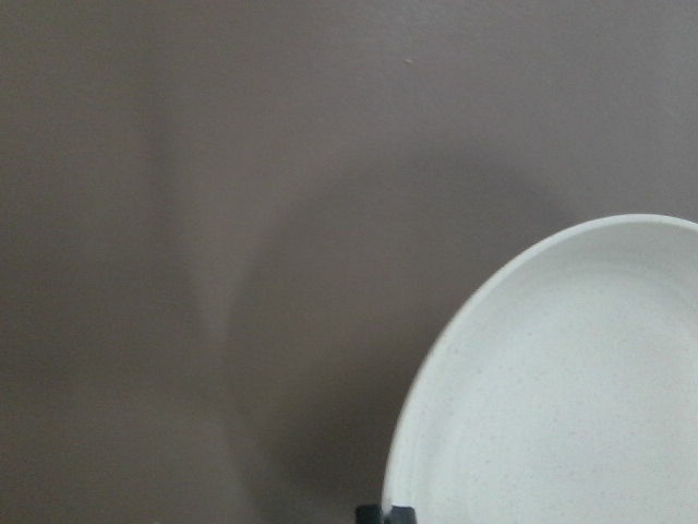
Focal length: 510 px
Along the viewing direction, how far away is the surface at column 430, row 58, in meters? 0.233 meters.
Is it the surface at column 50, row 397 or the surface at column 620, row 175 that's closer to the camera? The surface at column 50, row 397.
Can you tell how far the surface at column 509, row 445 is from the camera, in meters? 0.187 meters.
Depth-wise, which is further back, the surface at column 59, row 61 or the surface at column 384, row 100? The surface at column 384, row 100.
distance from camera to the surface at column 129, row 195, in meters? 0.193 meters.
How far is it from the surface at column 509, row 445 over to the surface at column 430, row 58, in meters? 0.169 meters.
